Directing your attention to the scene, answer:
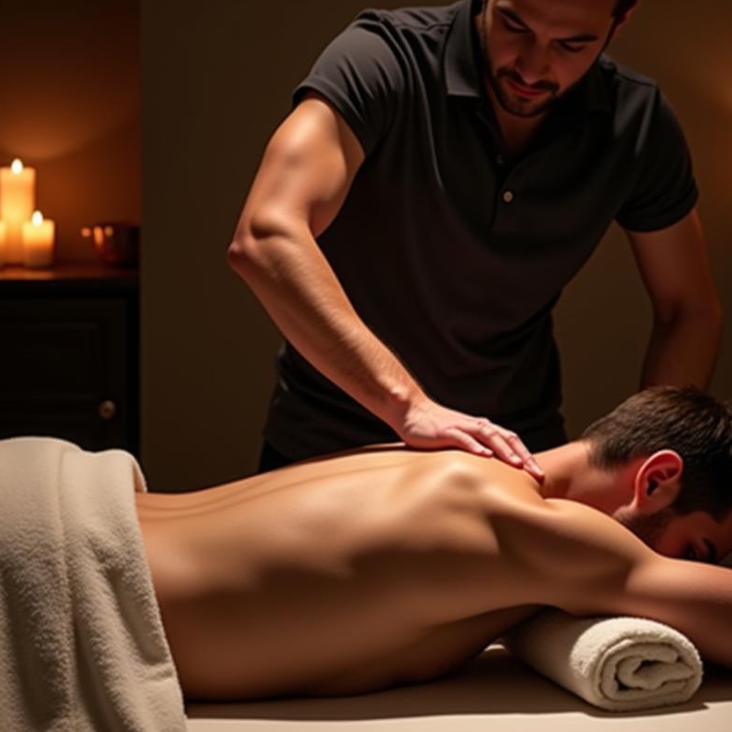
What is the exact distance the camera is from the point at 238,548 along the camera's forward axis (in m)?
1.86

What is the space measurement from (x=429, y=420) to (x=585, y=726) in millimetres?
453

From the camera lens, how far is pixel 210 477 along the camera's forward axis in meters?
3.74

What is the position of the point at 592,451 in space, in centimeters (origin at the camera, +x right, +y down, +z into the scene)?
(29, 11, 206)

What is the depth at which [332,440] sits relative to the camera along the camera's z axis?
2406 millimetres

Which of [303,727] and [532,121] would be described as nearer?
[303,727]

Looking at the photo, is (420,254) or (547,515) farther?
(420,254)

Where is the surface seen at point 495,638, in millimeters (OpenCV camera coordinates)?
(158, 334, 1974)

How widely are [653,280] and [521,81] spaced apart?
508mm

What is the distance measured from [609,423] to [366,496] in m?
0.36

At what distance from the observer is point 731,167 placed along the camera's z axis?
12.1ft

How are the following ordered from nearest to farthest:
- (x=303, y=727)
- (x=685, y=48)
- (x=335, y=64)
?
(x=303, y=727) → (x=335, y=64) → (x=685, y=48)

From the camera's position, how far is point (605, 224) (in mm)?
2440

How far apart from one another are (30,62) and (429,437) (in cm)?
244

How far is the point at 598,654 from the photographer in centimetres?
178

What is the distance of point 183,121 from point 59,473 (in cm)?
193

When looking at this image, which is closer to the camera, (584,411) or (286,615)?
(286,615)

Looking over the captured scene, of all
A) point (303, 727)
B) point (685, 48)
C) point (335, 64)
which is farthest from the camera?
point (685, 48)

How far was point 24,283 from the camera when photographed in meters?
3.70

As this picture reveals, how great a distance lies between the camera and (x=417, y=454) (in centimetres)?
198

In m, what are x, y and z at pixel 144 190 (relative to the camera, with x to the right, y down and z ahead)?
(-0.50, -0.40, 3.68)

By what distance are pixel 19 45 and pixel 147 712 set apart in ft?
9.09

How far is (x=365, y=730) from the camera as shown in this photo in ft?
5.71
